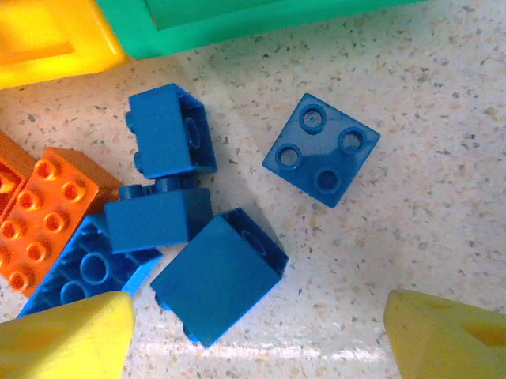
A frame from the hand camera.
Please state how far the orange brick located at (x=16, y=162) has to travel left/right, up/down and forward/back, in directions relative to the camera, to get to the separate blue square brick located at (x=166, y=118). Right 8.0 cm, up 1.2 cm and back 3.4 cm.
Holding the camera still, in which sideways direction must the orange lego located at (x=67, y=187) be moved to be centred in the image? Right.
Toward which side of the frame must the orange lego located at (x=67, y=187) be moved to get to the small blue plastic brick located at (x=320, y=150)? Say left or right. Right.
